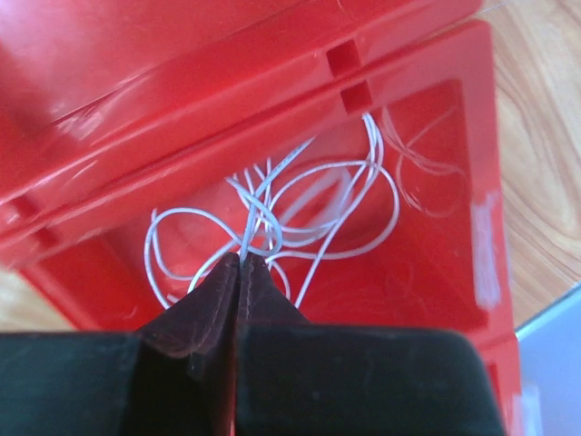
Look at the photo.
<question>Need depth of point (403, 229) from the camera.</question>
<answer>Roughly 200 millimetres</answer>
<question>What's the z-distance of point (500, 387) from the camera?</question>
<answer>Roughly 175 millimetres</answer>
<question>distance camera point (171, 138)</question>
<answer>Roughly 96 millimetres</answer>
